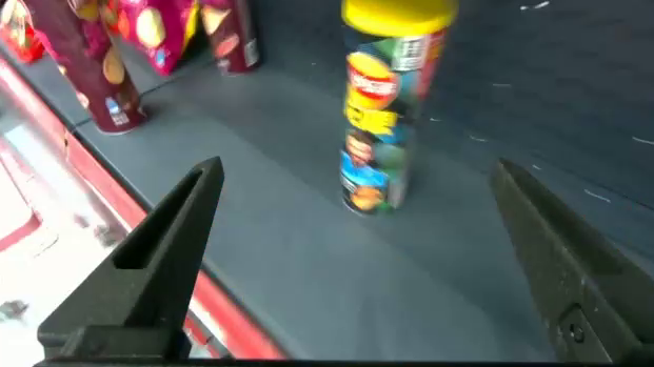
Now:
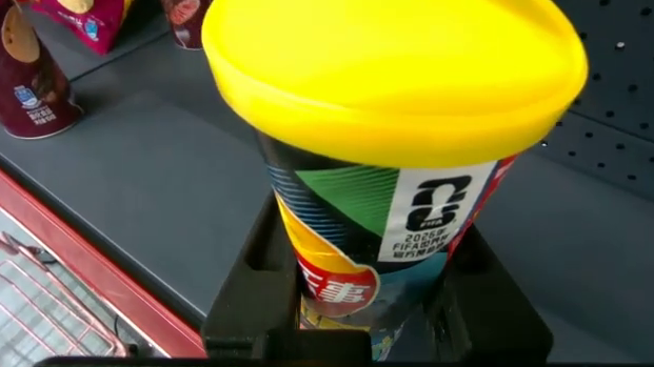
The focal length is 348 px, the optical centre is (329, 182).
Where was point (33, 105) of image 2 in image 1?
[115, 111]
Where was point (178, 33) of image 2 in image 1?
[221, 61]
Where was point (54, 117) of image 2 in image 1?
[127, 120]
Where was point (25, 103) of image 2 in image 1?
[111, 110]
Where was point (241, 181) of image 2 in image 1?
[248, 174]
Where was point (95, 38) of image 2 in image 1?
[162, 64]
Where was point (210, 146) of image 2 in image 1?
[231, 148]
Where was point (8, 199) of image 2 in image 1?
[93, 175]
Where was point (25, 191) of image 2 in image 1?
[104, 170]
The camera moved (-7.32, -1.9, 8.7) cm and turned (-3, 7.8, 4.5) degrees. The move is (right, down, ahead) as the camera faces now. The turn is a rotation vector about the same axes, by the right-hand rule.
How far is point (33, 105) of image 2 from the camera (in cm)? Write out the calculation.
Same point in image 1: (115, 111)
Lens distortion: small
Without the rotation = (115, 111) rotated by (3, -7.8, -4.5) degrees = (34, 104)
Parallax in x = 34 - 33 = 1 px, too small to triangulate
Depth ≈ 29.1 cm
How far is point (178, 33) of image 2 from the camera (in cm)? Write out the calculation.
Same point in image 1: (221, 61)
Lens distortion: small
Without the rotation = (221, 61) rotated by (3, -7.8, -4.5) degrees = (153, 44)
Parallax in x = 153 - 178 = -25 px
Pixels from centre = 153 - 329 = -176 px
Depth = (focal length × move right - pixels from centre × move ahead) / parallax = (348 × (-7.32) - (-176) × 8.7) / (-25) = (-2547.36 - (-1531.2)) / (-25) = -1016.16 / (-25) = 40.6 cm
